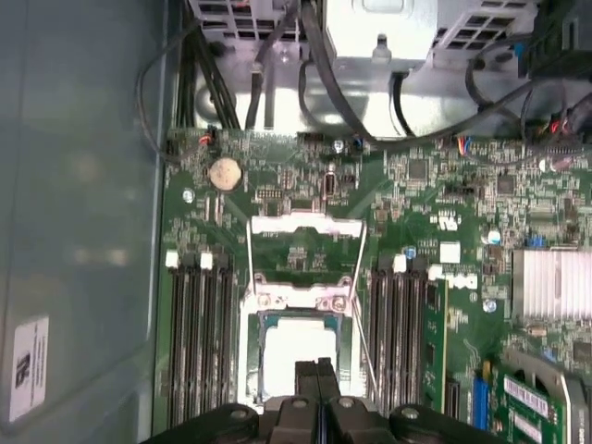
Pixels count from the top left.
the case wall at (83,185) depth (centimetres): 14.9
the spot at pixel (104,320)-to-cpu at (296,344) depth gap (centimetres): 5.2
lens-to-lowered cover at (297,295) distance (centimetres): 22.5
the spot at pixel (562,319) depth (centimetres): 23.0
